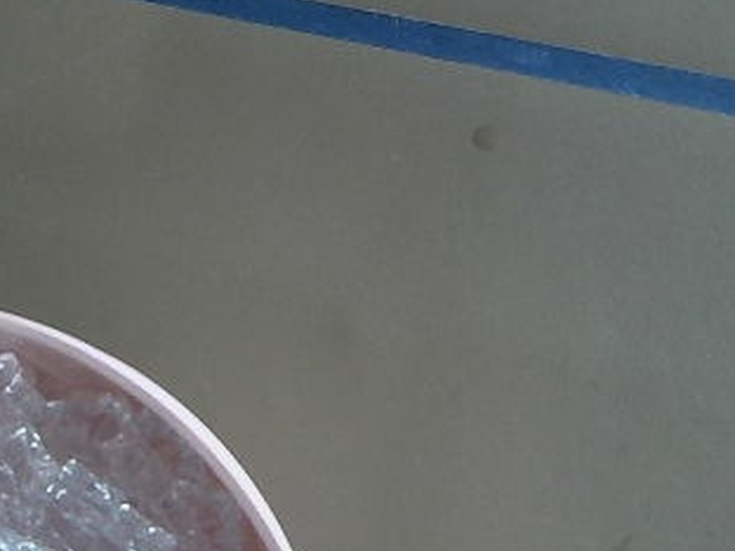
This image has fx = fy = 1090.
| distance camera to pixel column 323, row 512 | 327 mm |
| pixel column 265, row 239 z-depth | 326 mm |
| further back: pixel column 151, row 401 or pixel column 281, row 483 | pixel column 281, row 483 |
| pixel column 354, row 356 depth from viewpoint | 326 mm |
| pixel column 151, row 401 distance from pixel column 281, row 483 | 99 mm |
